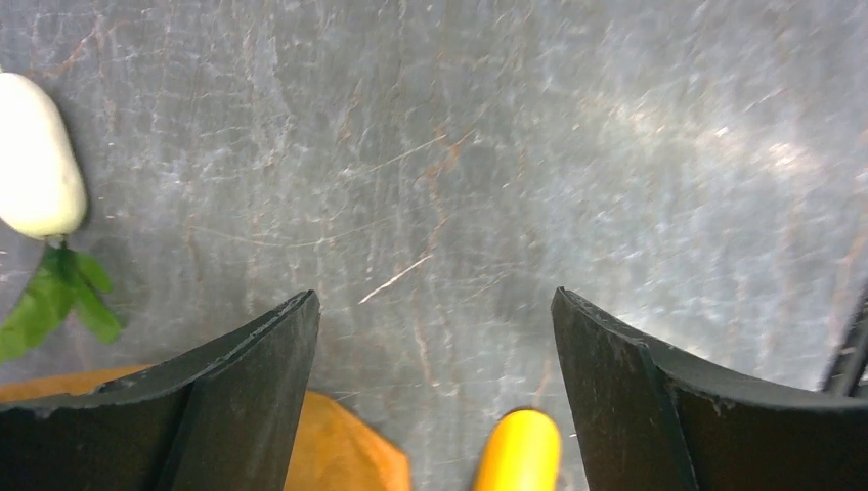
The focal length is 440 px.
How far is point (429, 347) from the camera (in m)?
0.345
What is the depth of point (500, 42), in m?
0.312
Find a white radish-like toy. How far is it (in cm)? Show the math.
Location: (43, 194)
Endpoints: (43, 91), (43, 238)
Size in pixels = 238 - 91 = 147 px
Physical size ~ 11.7 cm
Distance = focal length * physical size / size in pixels = 440 * 11.7 / 147 = 35.0 cm
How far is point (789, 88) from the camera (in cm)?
28.9
